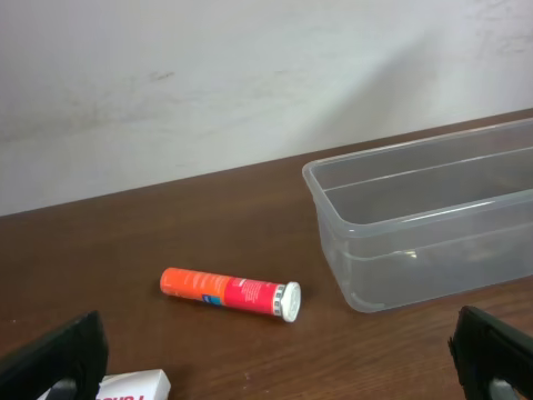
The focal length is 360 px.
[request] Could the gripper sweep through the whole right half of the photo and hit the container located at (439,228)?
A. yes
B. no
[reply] A. yes
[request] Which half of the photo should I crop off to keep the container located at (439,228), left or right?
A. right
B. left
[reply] B. left
